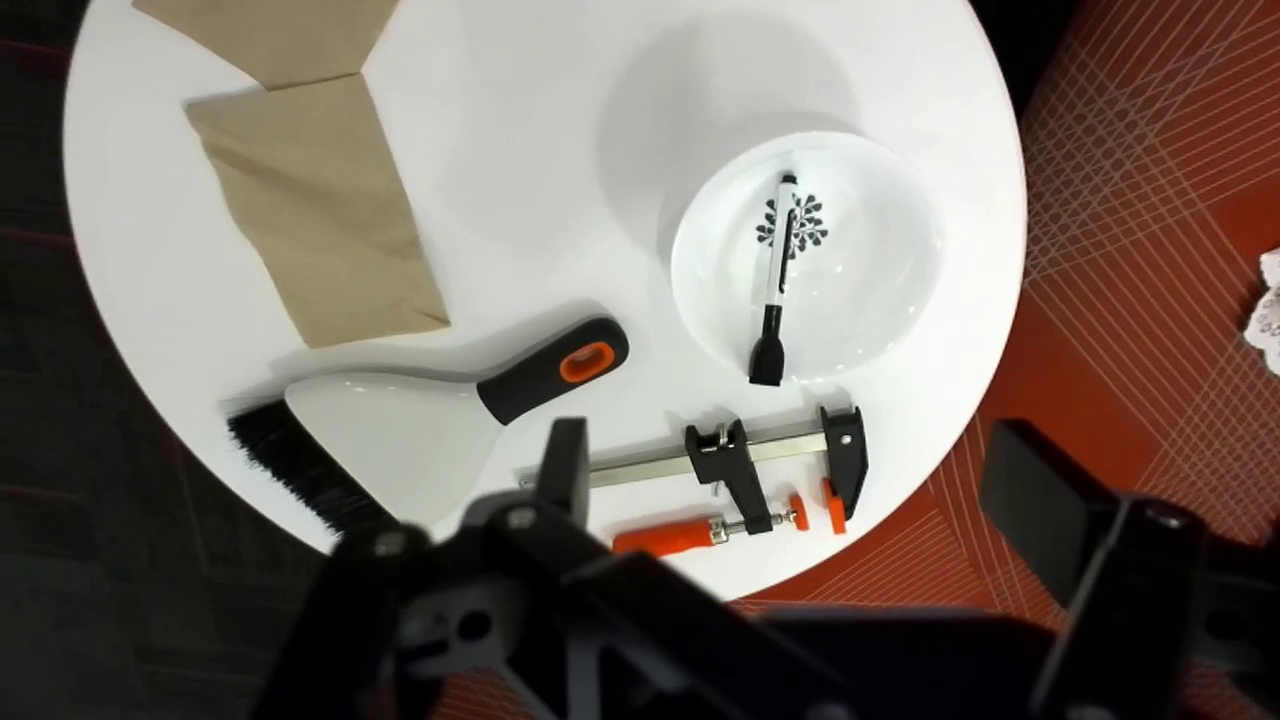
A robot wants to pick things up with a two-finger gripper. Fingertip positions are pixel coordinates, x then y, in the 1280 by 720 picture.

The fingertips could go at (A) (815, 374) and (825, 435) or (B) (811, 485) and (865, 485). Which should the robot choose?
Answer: B

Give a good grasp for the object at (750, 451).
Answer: [[700, 489], [774, 476]]

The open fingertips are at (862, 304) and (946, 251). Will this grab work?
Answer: No

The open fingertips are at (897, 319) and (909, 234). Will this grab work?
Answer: No

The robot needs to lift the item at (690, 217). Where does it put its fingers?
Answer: [[740, 261], [815, 230]]

